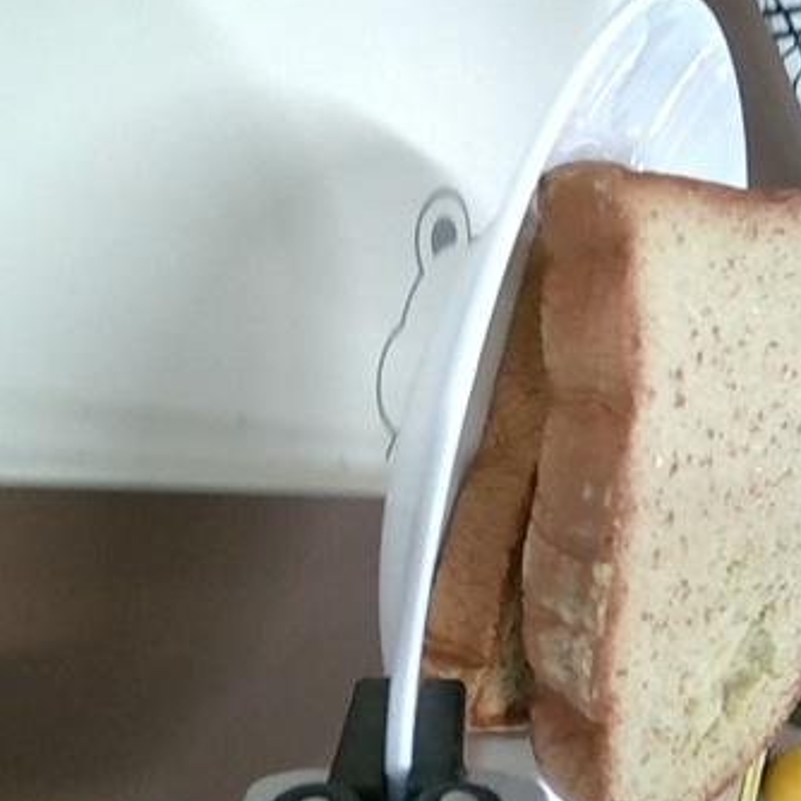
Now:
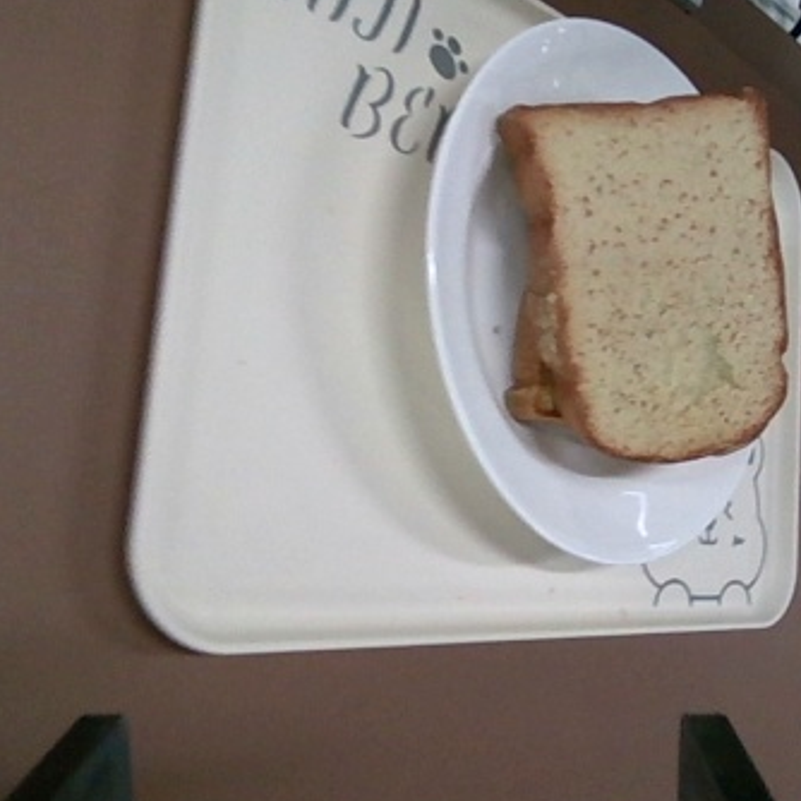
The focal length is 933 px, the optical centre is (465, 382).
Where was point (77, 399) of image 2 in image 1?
out of view
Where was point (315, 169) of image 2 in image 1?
out of view
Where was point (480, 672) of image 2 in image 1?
[107, 519]
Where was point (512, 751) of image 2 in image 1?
[147, 634]
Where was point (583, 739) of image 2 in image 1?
[260, 618]
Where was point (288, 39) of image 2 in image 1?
out of view
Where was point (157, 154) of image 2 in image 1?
out of view
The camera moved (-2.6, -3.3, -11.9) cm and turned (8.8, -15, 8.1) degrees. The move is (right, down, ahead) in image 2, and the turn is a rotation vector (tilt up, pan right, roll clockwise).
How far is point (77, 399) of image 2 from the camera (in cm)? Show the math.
Match in image 1: out of view, so can't triangulate
Depth by eye ≈ 26.1 cm
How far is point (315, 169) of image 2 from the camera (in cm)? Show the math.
Match in image 1: out of view, so can't triangulate
Depth by eye ≈ 31.7 cm
